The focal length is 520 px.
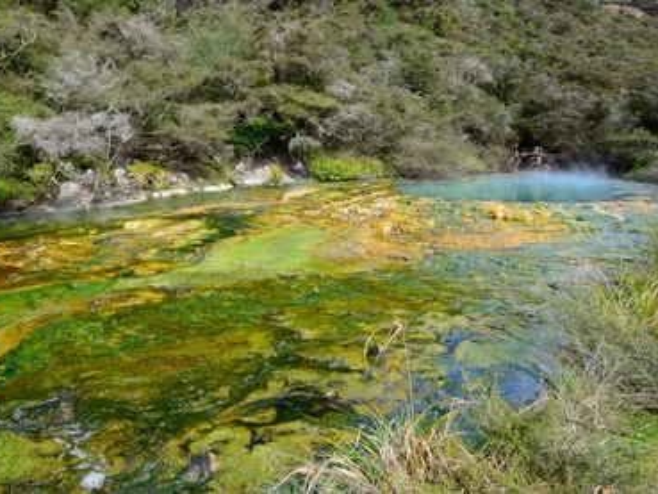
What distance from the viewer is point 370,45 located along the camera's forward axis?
113 feet

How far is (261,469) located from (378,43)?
35.9 meters

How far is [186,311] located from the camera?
5.18 m

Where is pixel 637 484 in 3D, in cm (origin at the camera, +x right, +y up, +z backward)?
(122, -95, -229)

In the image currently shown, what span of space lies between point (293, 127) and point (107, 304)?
650 inches

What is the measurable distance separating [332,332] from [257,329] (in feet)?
2.29

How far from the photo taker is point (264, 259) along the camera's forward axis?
7.44m

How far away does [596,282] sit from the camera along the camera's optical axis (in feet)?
15.4

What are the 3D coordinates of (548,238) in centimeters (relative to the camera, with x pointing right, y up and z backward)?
(370, 15, -958)

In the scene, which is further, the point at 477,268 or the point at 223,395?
the point at 477,268

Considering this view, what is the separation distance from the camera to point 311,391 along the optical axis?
12.2ft

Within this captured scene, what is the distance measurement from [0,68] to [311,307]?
1375cm

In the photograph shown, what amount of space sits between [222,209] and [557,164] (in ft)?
97.1

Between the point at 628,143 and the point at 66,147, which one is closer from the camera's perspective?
the point at 66,147

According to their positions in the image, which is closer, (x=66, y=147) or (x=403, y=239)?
(x=403, y=239)

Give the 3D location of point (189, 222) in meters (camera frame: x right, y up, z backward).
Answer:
(-2.79, 0.50, -10.13)

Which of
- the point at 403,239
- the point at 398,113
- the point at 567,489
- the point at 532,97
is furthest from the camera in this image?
the point at 532,97

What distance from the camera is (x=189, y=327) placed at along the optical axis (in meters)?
4.79

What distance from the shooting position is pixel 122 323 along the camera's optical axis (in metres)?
4.77

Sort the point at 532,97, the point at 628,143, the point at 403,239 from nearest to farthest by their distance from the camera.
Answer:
the point at 403,239 → the point at 628,143 → the point at 532,97

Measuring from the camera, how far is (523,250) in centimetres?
849

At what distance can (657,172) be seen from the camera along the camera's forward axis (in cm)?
2633

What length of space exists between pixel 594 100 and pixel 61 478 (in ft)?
124
